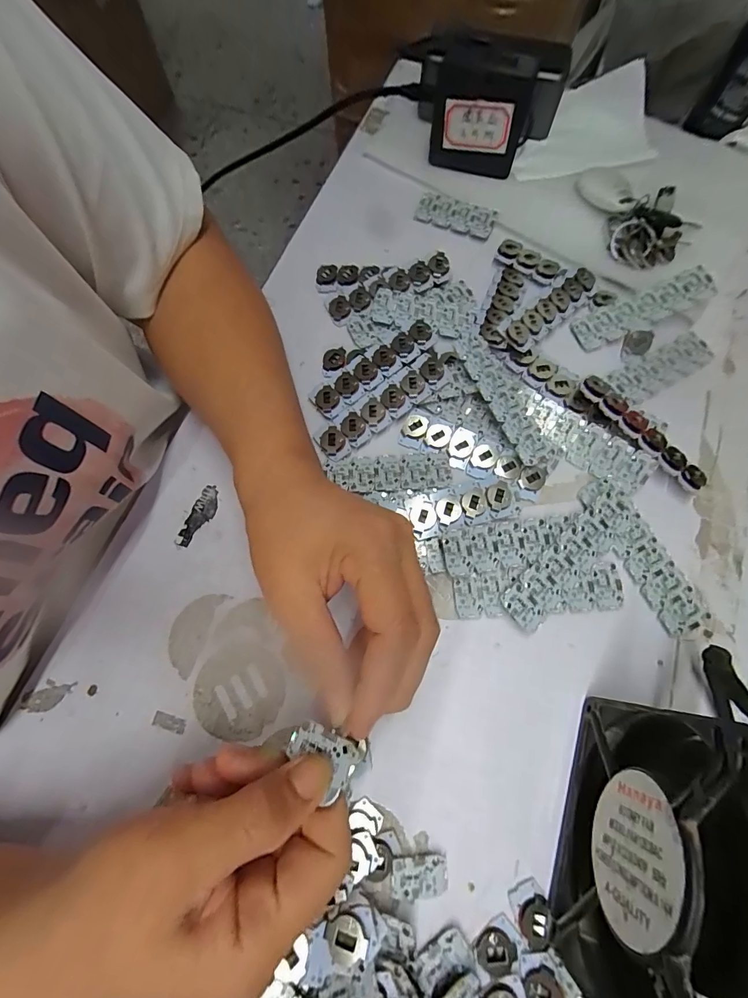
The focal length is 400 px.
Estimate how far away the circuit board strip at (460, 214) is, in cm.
36.9
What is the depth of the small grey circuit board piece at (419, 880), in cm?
21.6
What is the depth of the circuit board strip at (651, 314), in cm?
32.6
